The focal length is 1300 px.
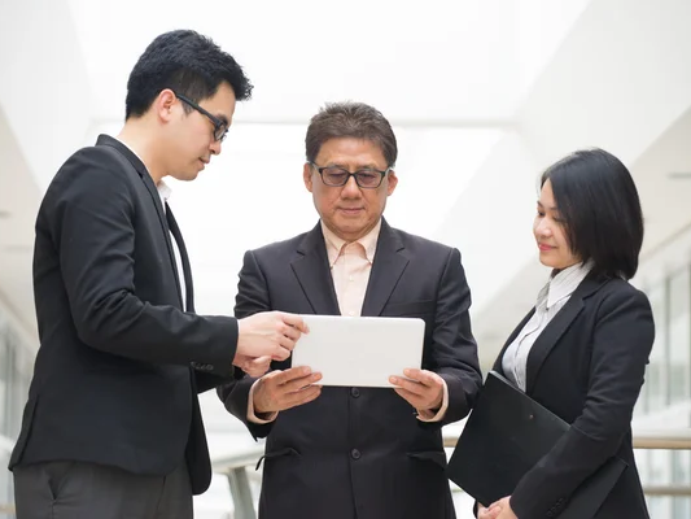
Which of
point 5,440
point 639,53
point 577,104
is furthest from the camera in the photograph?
point 5,440

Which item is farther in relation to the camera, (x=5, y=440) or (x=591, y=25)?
(x=5, y=440)

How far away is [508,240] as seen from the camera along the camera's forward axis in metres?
17.1

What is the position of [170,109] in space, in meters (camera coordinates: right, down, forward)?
(-0.52, -0.44, 3.85)

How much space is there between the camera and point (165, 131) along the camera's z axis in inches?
151

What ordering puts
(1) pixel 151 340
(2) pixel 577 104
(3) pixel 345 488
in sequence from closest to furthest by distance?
1. (1) pixel 151 340
2. (3) pixel 345 488
3. (2) pixel 577 104

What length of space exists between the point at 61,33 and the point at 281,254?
8.46 m

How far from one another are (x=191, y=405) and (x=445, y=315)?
37.9 inches

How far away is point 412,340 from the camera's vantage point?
12.5ft

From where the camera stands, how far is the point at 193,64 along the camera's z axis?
3894mm

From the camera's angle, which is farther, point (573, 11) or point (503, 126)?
point (503, 126)

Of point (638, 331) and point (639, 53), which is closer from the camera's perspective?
point (638, 331)

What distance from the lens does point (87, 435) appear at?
3.41 m

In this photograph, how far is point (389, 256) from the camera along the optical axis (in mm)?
4331

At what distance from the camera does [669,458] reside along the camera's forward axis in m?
17.9

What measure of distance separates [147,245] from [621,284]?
4.63 feet

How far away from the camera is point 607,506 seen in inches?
147

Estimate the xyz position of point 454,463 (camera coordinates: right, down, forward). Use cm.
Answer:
(34, 64, 407)

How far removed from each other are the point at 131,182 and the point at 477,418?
131 cm

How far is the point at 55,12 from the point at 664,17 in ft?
17.4

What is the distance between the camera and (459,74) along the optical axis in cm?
1411

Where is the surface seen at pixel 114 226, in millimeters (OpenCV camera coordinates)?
(-612, -88, 3458)

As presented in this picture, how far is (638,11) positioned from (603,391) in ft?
23.5
